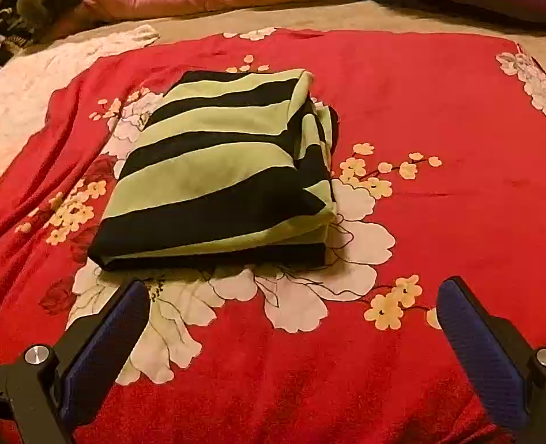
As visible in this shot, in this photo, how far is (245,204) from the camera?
0.259 meters

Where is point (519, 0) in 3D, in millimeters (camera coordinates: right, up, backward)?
(554, 483, -535)

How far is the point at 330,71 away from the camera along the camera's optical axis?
486mm

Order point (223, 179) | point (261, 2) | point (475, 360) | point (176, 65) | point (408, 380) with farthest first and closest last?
1. point (261, 2)
2. point (176, 65)
3. point (223, 179)
4. point (408, 380)
5. point (475, 360)

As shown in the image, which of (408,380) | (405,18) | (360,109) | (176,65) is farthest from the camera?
(405,18)

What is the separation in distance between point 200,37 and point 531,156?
2.252 feet

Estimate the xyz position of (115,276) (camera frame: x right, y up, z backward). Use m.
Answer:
(-0.141, -0.051, -0.294)

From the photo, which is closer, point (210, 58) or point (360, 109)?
point (360, 109)

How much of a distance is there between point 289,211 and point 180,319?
4.51 inches

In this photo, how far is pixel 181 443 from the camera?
19.5 centimetres

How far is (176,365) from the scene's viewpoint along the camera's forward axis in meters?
0.230

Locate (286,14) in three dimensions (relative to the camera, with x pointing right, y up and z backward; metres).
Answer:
(0.027, 0.486, -0.736)

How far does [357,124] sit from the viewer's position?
15.58 inches

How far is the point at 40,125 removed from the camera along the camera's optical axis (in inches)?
20.58

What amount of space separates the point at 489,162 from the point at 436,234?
5.04 inches

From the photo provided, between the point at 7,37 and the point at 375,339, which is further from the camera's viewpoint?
the point at 7,37

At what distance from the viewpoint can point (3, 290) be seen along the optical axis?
0.288 metres

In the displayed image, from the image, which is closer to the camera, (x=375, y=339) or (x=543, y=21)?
(x=375, y=339)

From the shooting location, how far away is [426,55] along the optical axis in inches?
19.40

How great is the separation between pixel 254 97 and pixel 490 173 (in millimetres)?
259

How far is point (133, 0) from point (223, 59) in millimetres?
583

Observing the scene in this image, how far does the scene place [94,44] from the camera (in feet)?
2.620

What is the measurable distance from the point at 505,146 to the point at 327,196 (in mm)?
240
